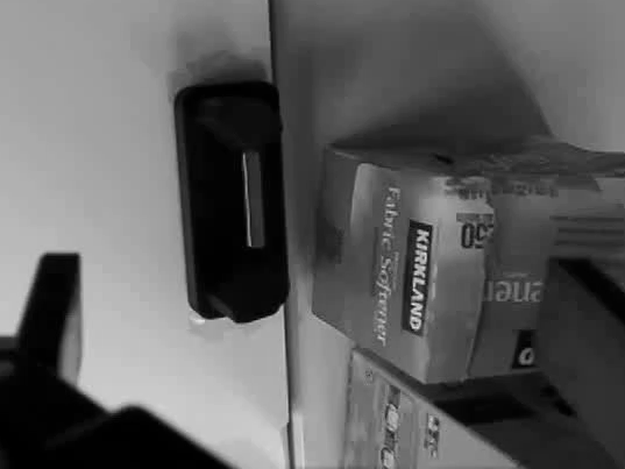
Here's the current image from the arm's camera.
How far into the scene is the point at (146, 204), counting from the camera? 48.8 centimeters.
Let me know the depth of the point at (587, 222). 47.1 centimeters.
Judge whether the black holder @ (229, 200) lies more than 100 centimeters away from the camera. Nope.
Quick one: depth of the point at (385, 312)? 48.0 centimeters.
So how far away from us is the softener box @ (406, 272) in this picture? 46.2 centimeters.
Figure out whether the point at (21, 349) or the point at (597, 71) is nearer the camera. The point at (21, 349).
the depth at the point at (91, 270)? 48.2 centimeters.
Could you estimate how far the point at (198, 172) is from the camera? 48.5 centimeters.
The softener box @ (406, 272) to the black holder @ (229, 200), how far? 10.8 centimeters.
